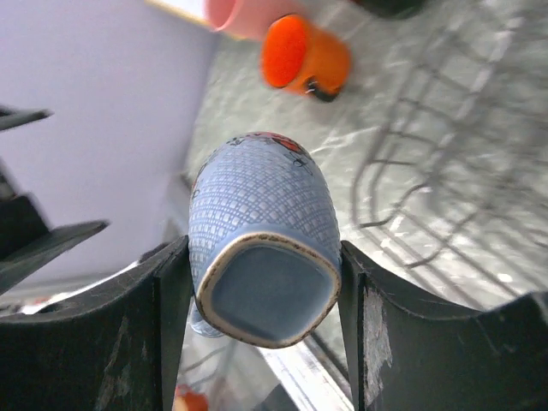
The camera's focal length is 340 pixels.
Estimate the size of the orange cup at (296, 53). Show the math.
Actual size ~ 11.7 cm
Opposite edges: (262, 44), (350, 69)
Size in pixels = sqrt((350 - 262)**2 + (69 - 44)**2) = 91 px
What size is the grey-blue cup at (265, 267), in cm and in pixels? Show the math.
Actual size ~ 9.1 cm
Opposite edges: (265, 133), (265, 347)
Size in pixels = 347 - 133 = 214 px
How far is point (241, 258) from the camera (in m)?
0.109
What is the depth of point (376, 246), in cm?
40.8
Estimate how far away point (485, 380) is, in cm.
5.3
